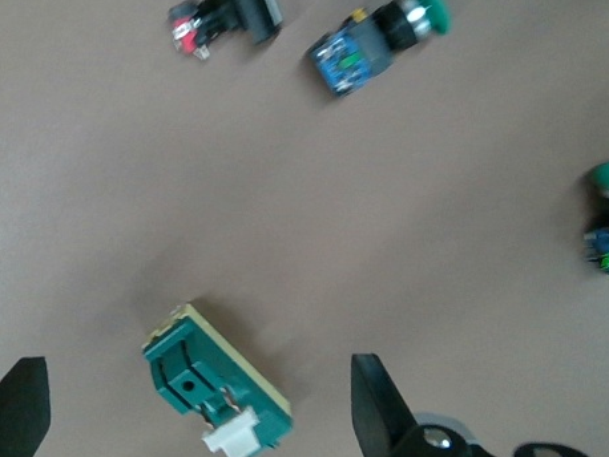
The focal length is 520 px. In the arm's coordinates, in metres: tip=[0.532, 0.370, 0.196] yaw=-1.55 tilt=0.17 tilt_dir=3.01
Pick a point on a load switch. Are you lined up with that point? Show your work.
Load switch: pixel (213, 387)
Spot straight below the gripper: (222, 184)
Error right in the picture: about -0.008 m
Error up in the picture: about -0.130 m
Picture right, in the arm's axes = (cos(yaw), sin(yaw)) = (cos(-1.55), sin(-1.55)) = (0.021, -1.000)
Picture up, in the arm's axes = (-sin(yaw), cos(yaw)) = (1.000, 0.021)
Move = error right * picture right + error up * picture up = -0.008 * (0.021, -1.000) + (-0.130) * (1.000, 0.021) = (-0.130, 0.005) m
Target = tip + move = (0.532, 0.370) + (-0.130, 0.005) = (0.402, 0.375) m
Length of the move = sqrt((-0.130)^2 + 0.005^2) = 0.130 m
Lined up (within 0.02 m)? 0.130 >= 0.02, so no
